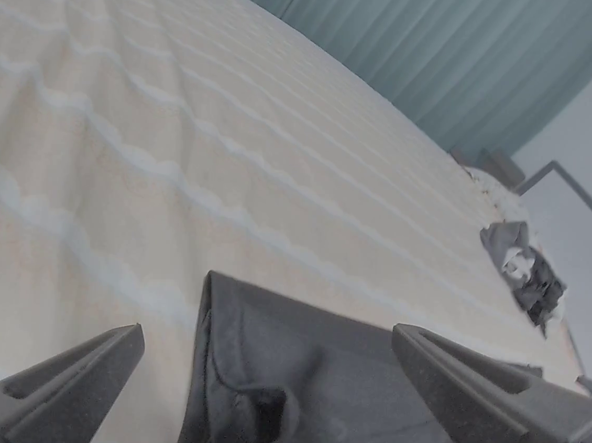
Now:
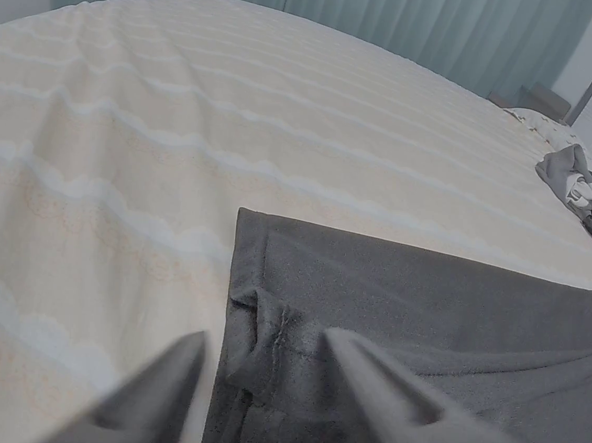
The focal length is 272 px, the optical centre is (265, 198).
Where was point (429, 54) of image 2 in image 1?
[408, 96]
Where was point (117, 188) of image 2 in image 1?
[81, 221]
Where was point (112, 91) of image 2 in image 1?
[91, 84]
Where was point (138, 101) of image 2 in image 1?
[117, 104]
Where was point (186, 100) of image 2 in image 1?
[169, 113]
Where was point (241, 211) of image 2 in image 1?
[211, 274]
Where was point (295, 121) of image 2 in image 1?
[274, 159]
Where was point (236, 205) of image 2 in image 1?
[206, 261]
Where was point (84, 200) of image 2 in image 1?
[42, 232]
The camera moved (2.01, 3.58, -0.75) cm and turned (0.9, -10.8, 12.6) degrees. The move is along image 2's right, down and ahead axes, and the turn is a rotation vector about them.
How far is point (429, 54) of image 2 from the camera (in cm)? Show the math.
Same point in image 1: (408, 96)
Lens distortion: too large to triangulate
Depth ~ 125.3 cm
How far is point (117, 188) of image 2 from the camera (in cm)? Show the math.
Same point in image 1: (81, 221)
Lens distortion: too large to triangulate
Depth ~ 14.0 cm
